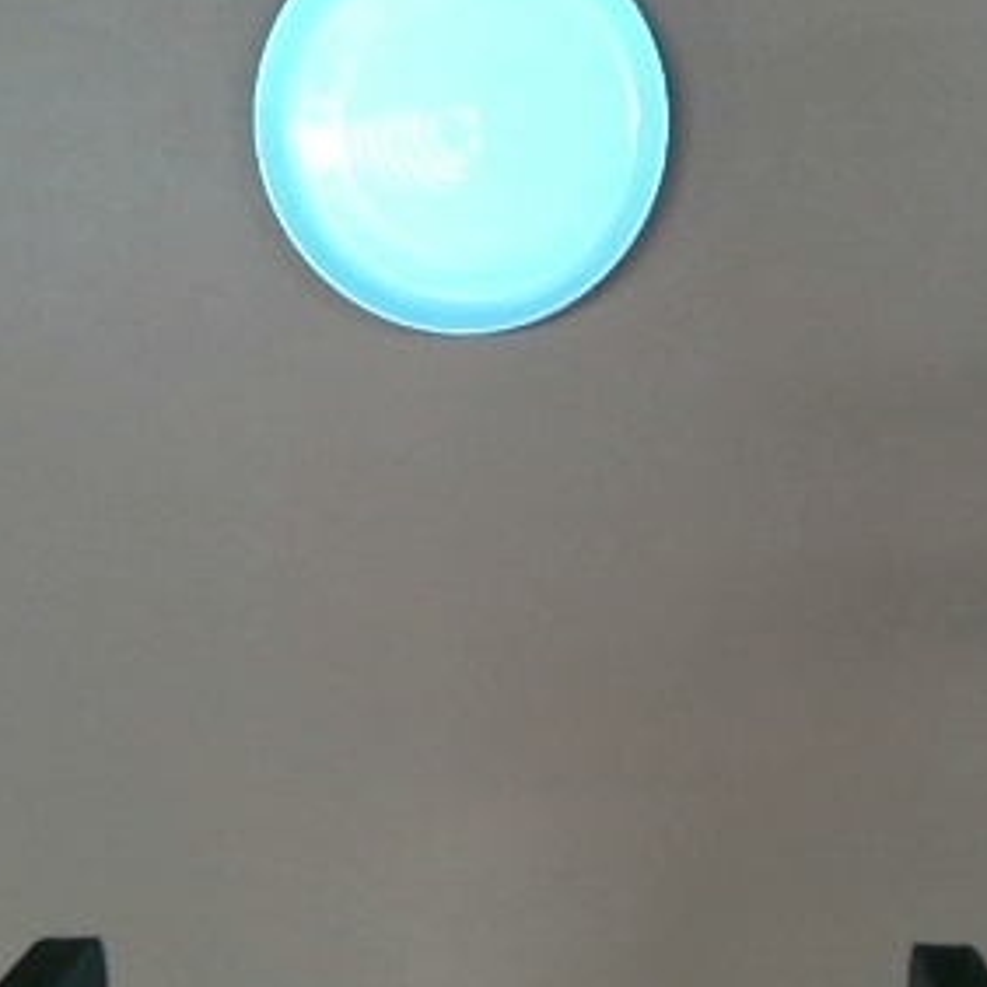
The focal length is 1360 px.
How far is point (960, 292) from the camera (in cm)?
62.9
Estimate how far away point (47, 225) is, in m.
0.636
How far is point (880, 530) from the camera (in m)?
0.653
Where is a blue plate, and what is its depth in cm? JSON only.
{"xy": [460, 92], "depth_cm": 60.9}
